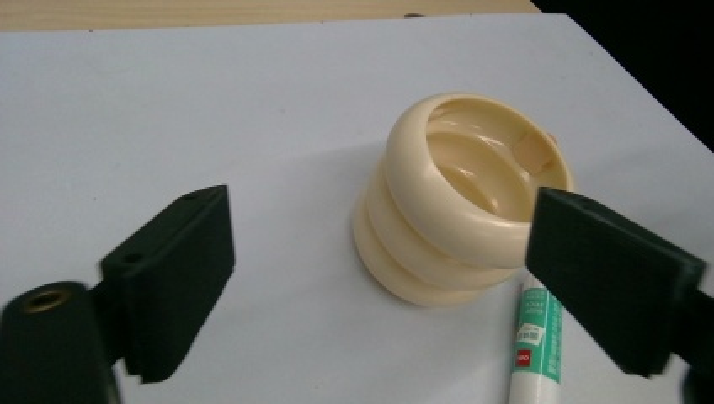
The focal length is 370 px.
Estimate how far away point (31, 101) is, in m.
0.240
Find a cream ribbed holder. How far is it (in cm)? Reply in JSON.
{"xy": [447, 201], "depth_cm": 16.0}
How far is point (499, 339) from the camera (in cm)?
23.7
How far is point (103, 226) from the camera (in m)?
0.211
